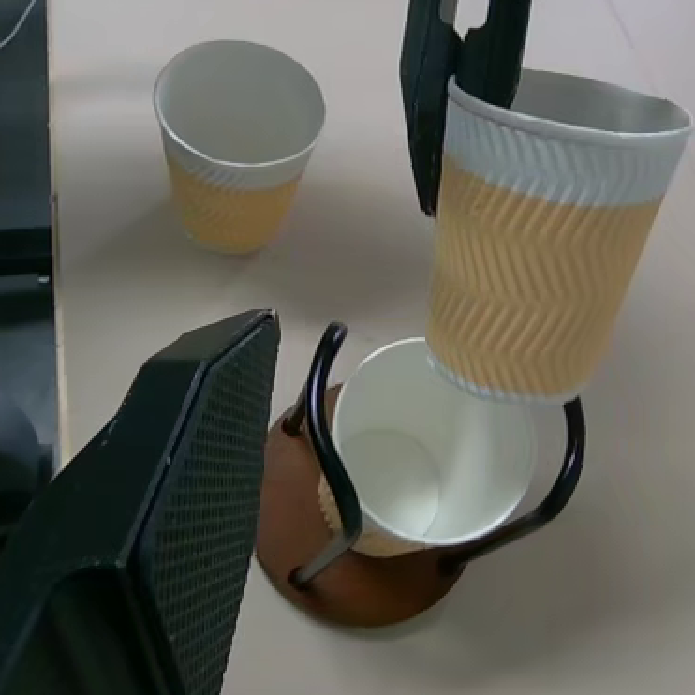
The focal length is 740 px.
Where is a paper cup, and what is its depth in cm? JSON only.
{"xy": [546, 244], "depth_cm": 19.7}
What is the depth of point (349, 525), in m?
0.231
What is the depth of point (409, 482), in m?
0.337
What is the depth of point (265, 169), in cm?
30.5
